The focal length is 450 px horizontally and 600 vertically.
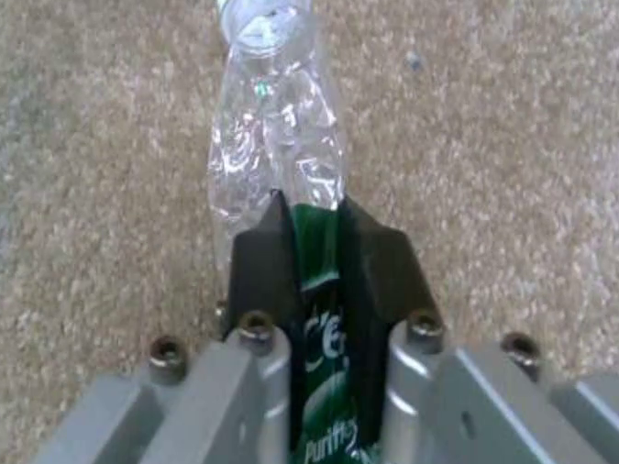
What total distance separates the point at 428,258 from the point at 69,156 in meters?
0.144

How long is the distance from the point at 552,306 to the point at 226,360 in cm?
15.4

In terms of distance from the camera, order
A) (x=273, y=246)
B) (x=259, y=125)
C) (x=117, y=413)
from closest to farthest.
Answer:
(x=117, y=413), (x=273, y=246), (x=259, y=125)

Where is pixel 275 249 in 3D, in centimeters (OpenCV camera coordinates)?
(-0.8, 0.3, 10.6)

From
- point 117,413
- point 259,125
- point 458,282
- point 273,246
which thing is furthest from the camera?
point 458,282

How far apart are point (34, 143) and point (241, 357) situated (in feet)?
0.454

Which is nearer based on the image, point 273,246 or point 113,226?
point 273,246

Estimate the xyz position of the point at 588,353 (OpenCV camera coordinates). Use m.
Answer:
(0.106, 0.035, 0.179)

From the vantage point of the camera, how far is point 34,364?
0.140 metres

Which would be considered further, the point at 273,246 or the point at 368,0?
the point at 368,0

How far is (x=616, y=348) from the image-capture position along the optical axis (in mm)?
182

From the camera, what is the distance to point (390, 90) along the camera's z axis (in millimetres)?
203

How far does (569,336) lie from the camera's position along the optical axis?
18.0 centimetres

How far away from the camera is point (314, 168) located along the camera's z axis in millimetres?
138

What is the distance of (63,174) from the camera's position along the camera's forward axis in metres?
0.163

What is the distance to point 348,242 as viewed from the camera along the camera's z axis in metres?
0.117

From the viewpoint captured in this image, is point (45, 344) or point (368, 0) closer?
point (45, 344)

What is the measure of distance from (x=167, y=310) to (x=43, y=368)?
42 millimetres

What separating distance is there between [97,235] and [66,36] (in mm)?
74

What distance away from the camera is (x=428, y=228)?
7.25 inches

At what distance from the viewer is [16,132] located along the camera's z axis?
16.6 cm

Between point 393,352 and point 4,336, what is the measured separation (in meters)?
0.131

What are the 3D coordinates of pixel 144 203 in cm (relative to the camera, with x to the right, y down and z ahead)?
(-6.3, -0.8, 16.6)
